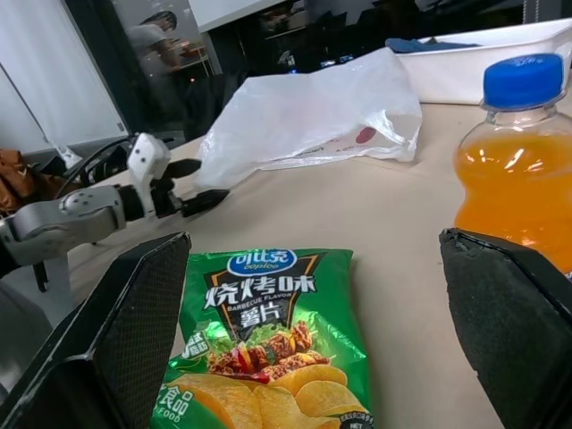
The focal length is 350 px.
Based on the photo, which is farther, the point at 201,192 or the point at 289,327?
the point at 201,192

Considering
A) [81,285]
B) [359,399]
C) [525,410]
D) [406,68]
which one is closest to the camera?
[525,410]

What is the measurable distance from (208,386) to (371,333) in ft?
0.37

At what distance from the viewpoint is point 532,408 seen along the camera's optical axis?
6.2 centimetres

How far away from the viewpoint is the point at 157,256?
7.9 cm

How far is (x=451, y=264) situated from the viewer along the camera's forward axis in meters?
0.09

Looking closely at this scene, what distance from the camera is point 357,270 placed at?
29.0cm

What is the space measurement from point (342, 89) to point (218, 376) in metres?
0.49

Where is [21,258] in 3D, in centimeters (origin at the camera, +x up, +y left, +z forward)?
(-4.8, 28.1, 37.7)

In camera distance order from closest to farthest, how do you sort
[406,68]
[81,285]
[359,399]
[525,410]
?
1. [525,410]
2. [359,399]
3. [81,285]
4. [406,68]

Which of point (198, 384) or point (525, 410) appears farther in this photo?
point (198, 384)

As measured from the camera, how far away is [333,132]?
48.6 centimetres

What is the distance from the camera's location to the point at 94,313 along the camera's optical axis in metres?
0.06

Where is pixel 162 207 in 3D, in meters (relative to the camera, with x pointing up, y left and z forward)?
(0.008, 0.155, 0.456)

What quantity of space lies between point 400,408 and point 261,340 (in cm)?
8.4

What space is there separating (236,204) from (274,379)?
31.3 centimetres

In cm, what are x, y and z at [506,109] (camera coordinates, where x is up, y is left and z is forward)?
(4.7, -10.0, 15.6)

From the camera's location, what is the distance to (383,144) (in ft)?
1.47

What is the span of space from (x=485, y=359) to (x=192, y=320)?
0.19 metres

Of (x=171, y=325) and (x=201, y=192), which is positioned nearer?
(x=171, y=325)

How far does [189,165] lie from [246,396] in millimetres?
346

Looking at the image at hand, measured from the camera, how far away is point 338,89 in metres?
0.57

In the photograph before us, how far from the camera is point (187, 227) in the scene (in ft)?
1.51
